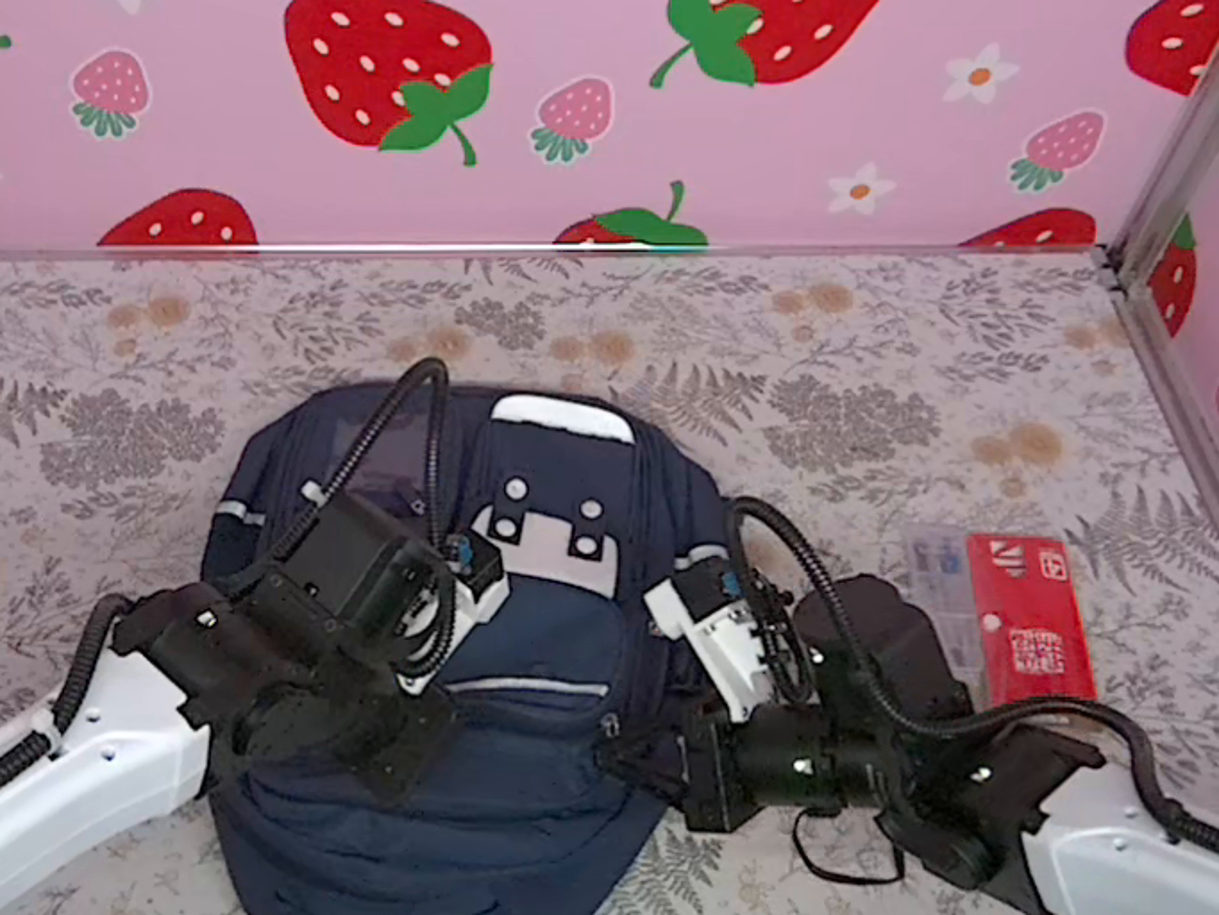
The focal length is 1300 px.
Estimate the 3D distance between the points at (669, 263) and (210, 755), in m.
0.805
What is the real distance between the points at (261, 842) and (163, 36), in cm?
65.6
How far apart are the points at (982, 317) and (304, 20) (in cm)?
66.8
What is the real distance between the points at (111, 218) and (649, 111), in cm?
51.3
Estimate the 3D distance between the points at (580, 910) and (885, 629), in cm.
30.6
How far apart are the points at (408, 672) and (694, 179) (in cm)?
67.7
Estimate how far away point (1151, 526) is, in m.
1.055
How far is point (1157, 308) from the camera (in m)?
1.264
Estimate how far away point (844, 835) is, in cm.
89.1
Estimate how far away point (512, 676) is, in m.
0.840
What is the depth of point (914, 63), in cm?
112.9
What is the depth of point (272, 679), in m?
0.573
